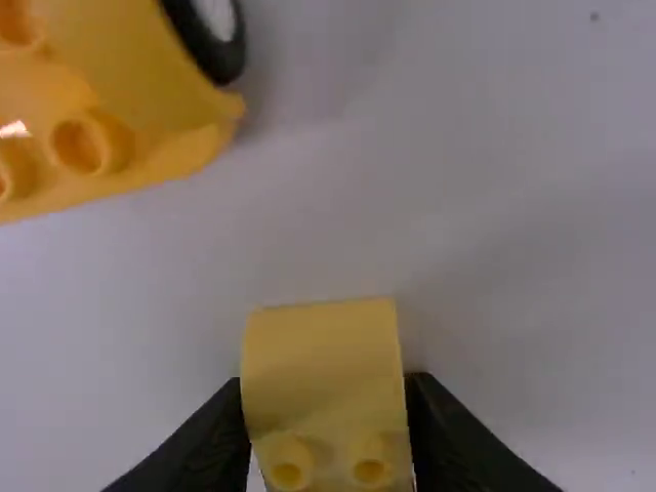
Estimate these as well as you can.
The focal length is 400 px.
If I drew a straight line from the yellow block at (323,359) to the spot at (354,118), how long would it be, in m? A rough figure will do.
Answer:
0.04 metres
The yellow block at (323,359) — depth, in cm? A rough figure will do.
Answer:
8 centimetres
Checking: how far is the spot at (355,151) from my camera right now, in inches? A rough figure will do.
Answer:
3 inches
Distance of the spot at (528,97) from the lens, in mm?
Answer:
66 millimetres
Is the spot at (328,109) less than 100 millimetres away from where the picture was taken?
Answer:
yes
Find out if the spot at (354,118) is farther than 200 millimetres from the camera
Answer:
no
